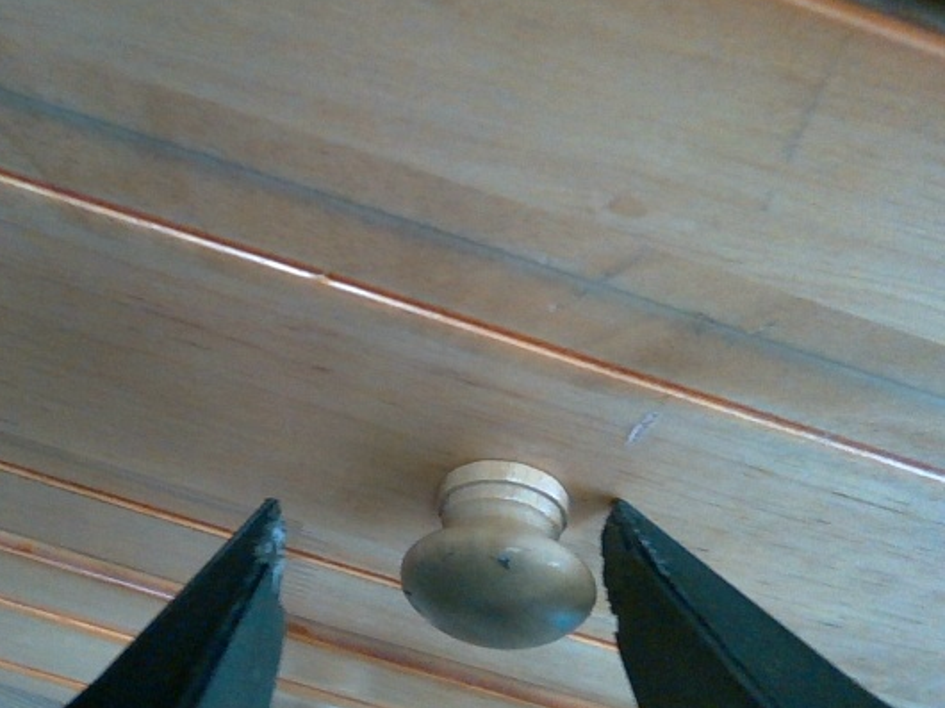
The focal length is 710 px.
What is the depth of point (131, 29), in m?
0.060
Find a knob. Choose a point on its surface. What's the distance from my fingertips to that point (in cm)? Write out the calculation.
Where the fingertips would meet: pixel (431, 516), depth ≈ 10.0 cm
Knob: pixel (500, 571), depth ≈ 8.5 cm
Ahead = object depth - fingertip depth = 8.5 - 10.0 = -1.5 cm
Right of the fingertips ≈ 0.7 cm
Down from the fingertips ≈ 0.3 cm
Distance = √(ahead² + right² + down²) = √((-1.5)² + 0.7² + 0.3²) = 1.7 cm
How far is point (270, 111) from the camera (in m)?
0.063
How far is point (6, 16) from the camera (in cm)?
6.2
